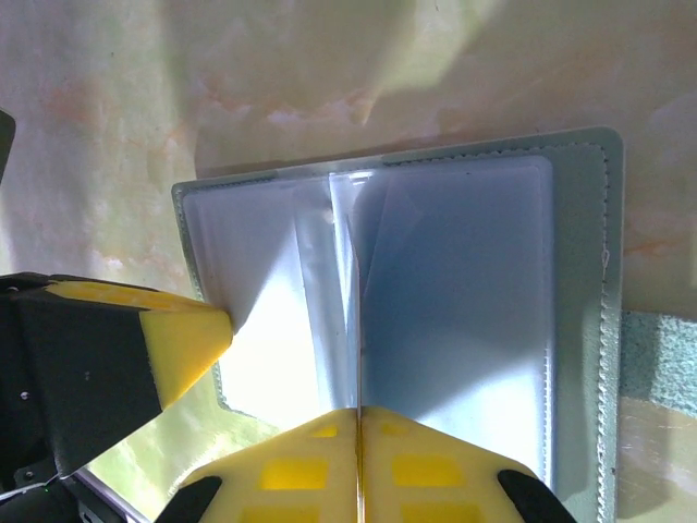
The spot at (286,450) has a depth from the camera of 7.2 centimeters.
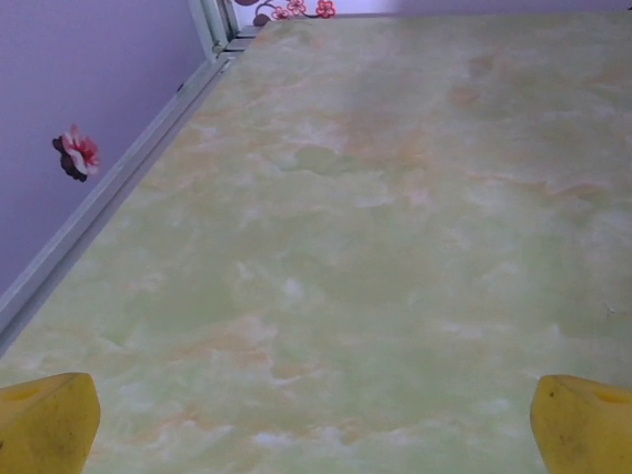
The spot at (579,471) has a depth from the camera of 8.0 centimeters.
